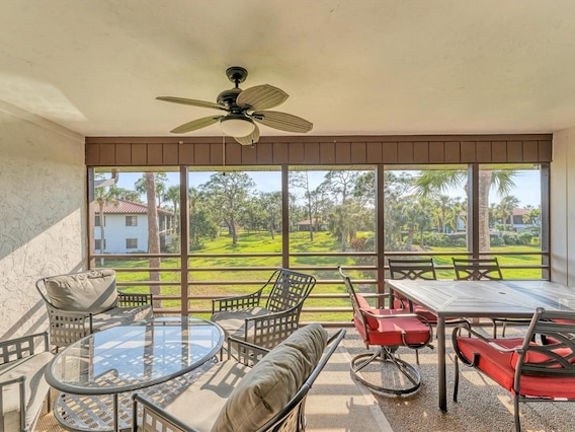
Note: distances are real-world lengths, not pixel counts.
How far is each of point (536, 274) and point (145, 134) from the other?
228 inches

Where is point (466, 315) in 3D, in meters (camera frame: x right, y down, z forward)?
(1.34, 0.75, 2.16)

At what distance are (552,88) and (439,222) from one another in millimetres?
2003

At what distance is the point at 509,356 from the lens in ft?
6.59

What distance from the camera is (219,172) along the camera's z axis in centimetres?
401

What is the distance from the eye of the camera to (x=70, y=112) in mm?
2881

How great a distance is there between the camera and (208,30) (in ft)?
5.40

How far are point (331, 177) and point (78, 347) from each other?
3.37 m

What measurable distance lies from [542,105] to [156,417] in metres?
4.14

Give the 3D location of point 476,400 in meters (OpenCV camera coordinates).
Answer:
(1.55, 1.51, 2.35)

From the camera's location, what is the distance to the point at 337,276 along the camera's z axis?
406 cm

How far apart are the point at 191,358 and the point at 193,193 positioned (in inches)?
101

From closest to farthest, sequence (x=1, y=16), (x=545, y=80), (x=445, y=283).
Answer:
1. (x=1, y=16)
2. (x=545, y=80)
3. (x=445, y=283)

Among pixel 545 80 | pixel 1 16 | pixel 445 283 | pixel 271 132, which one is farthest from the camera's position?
pixel 271 132

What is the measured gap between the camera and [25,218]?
2.84 m

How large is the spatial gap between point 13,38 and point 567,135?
18.7ft

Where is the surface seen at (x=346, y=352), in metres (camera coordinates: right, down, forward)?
(0.65, 1.51, 3.15)

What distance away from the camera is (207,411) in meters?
1.51

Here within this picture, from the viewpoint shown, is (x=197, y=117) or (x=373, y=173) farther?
(x=373, y=173)

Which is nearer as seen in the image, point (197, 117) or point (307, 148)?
point (197, 117)

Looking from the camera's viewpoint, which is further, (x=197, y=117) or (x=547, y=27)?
(x=197, y=117)

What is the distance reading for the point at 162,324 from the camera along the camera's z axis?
2.49 m

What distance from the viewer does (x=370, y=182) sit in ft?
13.4
